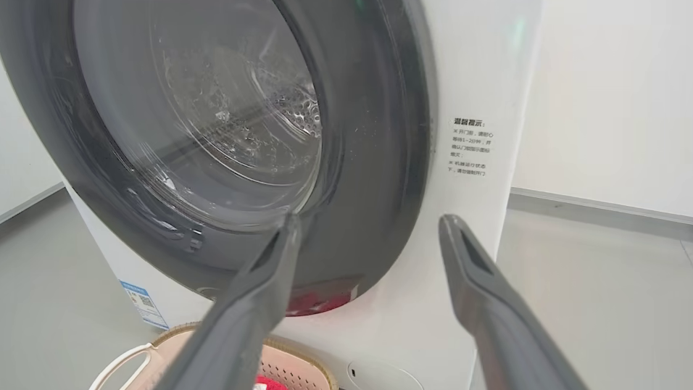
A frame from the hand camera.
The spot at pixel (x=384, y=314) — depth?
Depth: 39.1cm.
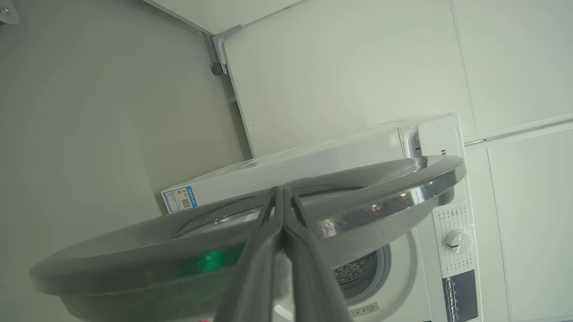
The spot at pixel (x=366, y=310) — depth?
Depth: 55.1cm.
